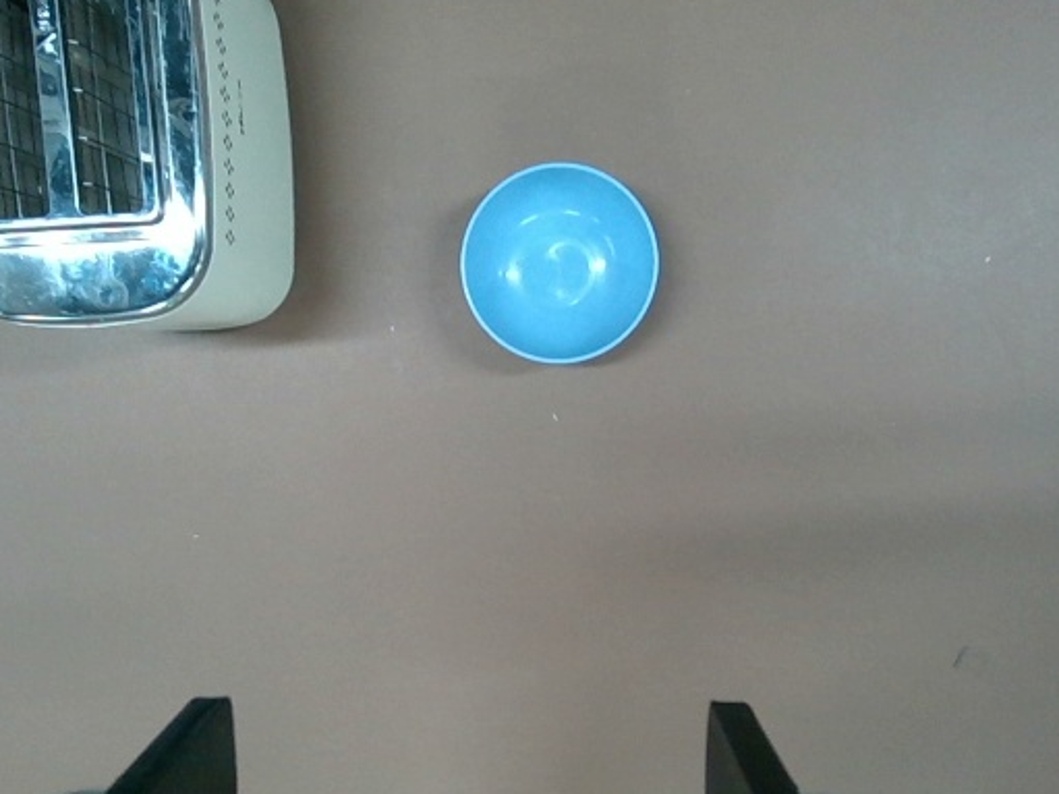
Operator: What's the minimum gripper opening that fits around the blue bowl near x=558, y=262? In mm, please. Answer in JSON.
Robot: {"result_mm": 138}
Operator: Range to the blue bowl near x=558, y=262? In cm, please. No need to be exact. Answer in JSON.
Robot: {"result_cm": 58}
